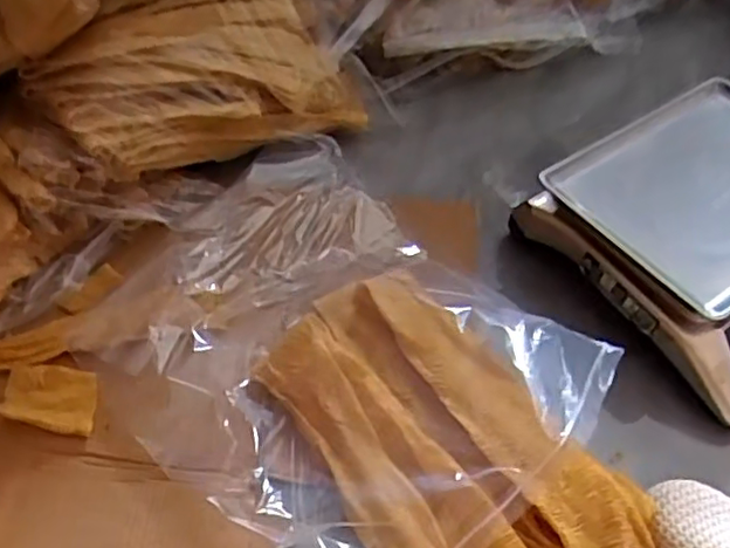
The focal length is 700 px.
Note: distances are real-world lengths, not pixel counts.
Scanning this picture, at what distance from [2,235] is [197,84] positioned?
0.924 ft

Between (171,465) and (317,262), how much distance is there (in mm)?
285

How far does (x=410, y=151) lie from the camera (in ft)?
3.288

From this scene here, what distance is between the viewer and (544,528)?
651 mm

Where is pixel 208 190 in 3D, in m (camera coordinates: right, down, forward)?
(-0.199, -0.105, 0.880)

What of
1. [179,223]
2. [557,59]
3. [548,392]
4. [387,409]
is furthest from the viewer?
[557,59]

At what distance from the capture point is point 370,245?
85.3cm

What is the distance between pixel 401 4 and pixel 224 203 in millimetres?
385

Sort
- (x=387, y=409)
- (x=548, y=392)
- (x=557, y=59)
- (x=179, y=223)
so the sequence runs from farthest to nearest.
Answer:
1. (x=557, y=59)
2. (x=179, y=223)
3. (x=387, y=409)
4. (x=548, y=392)

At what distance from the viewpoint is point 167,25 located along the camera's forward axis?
842 millimetres

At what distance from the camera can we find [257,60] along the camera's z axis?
34.34 inches

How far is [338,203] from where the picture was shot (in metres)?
0.864

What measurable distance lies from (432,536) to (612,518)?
166 mm

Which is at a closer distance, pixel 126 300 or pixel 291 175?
pixel 126 300

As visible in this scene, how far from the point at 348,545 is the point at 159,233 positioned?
0.418 meters

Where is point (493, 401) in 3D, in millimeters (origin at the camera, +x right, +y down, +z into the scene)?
(123, 125, 695)

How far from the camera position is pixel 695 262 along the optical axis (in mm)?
770

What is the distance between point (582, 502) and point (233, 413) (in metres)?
0.337

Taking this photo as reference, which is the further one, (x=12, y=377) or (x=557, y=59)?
(x=557, y=59)

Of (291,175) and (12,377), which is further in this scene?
(291,175)

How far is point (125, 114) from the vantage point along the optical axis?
777mm

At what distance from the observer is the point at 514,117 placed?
1088mm

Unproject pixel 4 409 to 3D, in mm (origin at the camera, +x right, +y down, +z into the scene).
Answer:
(-364, 136, 668)
